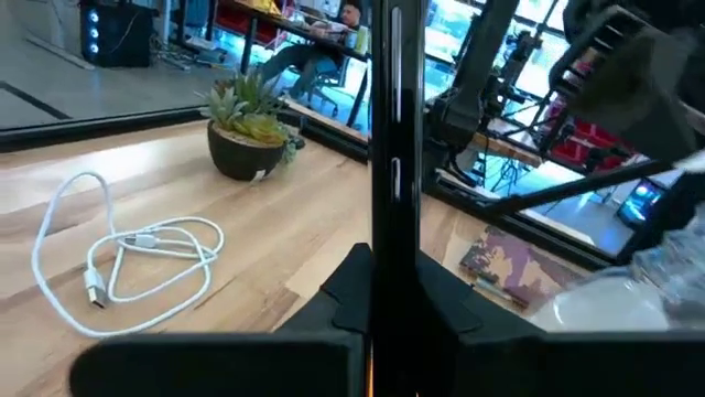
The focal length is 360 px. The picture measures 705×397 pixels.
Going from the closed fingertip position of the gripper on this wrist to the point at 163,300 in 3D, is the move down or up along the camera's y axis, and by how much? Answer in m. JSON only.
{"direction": "down", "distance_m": 0.057}

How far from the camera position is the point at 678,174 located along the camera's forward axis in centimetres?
50.1

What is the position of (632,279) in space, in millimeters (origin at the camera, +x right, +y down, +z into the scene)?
(166, 46, 212)

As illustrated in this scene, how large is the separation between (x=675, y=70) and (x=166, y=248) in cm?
39.5

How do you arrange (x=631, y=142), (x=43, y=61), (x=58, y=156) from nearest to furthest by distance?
(x=631, y=142), (x=58, y=156), (x=43, y=61)

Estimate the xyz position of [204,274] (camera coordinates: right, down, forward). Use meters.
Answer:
(-0.133, 0.062, 0.313)

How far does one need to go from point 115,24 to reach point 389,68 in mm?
4057

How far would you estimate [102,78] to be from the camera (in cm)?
290.6

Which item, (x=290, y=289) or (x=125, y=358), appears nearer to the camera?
(x=125, y=358)

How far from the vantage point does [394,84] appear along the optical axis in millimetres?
76

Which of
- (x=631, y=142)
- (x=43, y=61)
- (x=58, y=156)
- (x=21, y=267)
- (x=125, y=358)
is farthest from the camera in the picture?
(x=43, y=61)

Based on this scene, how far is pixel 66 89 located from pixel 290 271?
3.109m

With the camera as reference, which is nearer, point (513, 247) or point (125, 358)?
point (125, 358)

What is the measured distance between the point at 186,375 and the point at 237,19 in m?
4.763

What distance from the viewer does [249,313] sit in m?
0.293

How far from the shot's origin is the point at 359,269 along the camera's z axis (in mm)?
85

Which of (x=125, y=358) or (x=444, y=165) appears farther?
(x=444, y=165)

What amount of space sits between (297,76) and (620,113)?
378.4 cm

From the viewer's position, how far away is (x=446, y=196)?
64.0 centimetres

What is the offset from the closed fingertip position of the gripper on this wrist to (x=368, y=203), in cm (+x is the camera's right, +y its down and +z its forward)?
(1.0, -1.8, 43.9)

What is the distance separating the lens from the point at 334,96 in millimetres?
3761

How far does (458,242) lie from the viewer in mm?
528

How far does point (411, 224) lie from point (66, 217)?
359 mm

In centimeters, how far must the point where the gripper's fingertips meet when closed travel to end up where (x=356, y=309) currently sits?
4.4

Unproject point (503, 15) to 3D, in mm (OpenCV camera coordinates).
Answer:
(223, -281, 532)

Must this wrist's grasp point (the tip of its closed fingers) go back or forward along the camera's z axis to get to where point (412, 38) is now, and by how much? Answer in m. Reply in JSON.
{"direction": "back", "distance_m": 0.036}

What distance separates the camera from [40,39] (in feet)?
10.504
